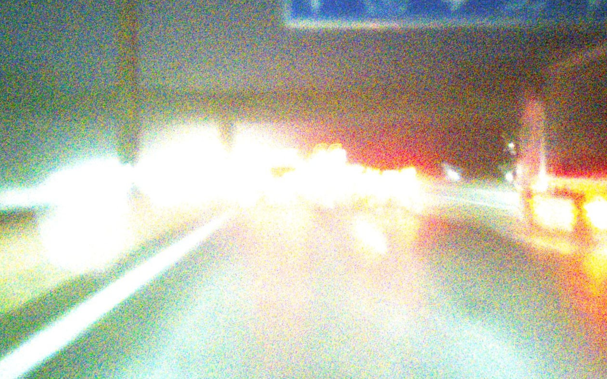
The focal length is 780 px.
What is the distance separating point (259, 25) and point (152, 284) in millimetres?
11781

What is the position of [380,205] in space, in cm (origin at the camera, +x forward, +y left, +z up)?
(2514, -249, -49)

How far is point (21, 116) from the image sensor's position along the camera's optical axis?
55090 mm

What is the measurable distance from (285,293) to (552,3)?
47.1ft

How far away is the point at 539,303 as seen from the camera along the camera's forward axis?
8.99 meters

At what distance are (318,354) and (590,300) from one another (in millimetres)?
4257

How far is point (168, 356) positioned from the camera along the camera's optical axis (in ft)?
20.9

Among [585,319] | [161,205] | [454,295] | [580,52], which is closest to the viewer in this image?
[585,319]

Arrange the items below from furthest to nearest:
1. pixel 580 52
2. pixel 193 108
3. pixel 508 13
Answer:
pixel 193 108 > pixel 508 13 > pixel 580 52

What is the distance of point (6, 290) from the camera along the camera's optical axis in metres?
8.28

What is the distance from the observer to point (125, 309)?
27.7 ft

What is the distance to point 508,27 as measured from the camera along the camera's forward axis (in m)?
20.5

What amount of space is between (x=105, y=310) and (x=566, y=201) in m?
12.3

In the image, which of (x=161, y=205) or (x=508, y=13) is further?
(x=508, y=13)

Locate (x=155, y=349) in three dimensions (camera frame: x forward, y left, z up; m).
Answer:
(6.51, 1.23, -1.27)

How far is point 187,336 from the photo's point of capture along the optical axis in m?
6.92

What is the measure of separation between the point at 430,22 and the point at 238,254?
983 cm

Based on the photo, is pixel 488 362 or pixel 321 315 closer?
pixel 488 362

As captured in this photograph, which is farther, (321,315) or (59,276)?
(59,276)

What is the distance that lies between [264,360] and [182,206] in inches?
652

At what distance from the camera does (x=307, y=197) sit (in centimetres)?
2783

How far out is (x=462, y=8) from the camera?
20.5 metres

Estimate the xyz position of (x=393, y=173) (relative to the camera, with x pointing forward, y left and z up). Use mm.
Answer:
(25092, -2914, 506)
